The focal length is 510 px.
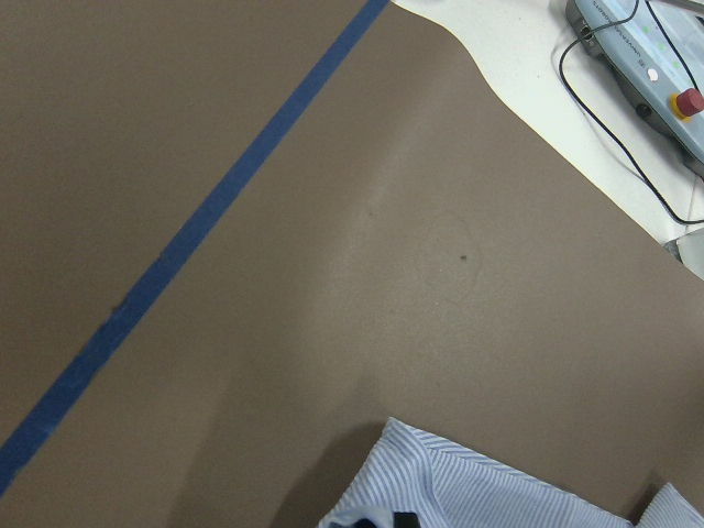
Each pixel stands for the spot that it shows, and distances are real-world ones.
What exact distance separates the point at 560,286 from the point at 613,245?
2.47 inches

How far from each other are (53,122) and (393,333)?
0.171m

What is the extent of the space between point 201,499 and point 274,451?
3.2 centimetres

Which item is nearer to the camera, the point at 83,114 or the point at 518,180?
the point at 83,114

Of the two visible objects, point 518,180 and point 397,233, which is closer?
point 397,233

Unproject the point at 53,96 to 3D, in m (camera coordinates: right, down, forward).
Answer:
(-0.122, -0.069, 0.207)

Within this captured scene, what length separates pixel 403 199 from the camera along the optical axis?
0.890 ft

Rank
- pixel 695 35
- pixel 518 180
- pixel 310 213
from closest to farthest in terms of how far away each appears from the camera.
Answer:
pixel 310 213, pixel 518 180, pixel 695 35

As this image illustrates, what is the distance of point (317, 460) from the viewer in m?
0.214

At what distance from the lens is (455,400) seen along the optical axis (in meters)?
0.251

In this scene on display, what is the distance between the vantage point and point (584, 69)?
0.566 metres

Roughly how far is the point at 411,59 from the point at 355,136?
0.235 ft

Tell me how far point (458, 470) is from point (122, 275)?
17.0 centimetres

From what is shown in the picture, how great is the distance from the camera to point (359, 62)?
284 mm

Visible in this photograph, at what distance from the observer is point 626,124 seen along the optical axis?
0.571 metres

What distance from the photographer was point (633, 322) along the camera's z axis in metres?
0.324

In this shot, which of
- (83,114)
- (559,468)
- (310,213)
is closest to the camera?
(83,114)

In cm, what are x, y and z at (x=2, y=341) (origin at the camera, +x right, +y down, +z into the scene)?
(-12.2, 2.6, 17.7)

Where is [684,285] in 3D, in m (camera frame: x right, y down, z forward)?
(0.234, 0.013, 0.359)

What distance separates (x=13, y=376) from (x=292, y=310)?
0.105 m

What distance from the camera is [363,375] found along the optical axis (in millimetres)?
233

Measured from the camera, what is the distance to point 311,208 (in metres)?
0.245

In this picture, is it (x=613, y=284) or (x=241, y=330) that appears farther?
(x=613, y=284)
